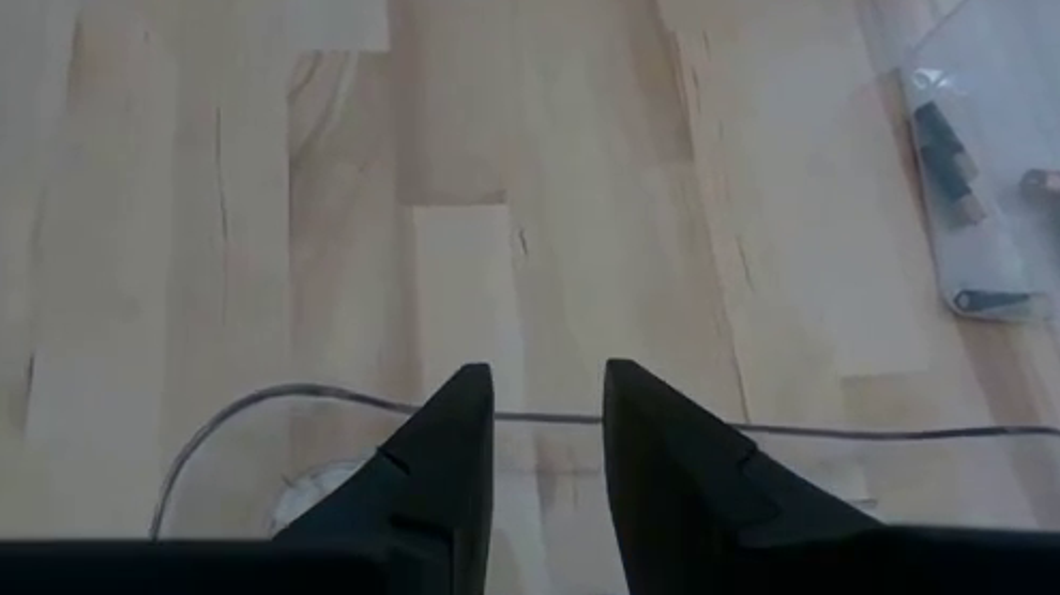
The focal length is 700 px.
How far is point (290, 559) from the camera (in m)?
0.035
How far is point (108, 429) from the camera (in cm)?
24.6
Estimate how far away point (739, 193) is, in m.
0.319
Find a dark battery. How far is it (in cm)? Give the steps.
Location: (934, 125)
Edges: (919, 107), (968, 180)
Apparent size = √((968 − 919)² + (180 − 107)²) = 88 px
Actual size ≈ 4.3 cm
Distance = focal length × actual size / apparent size = 700 × 4.3 / 88 = 34.2 cm
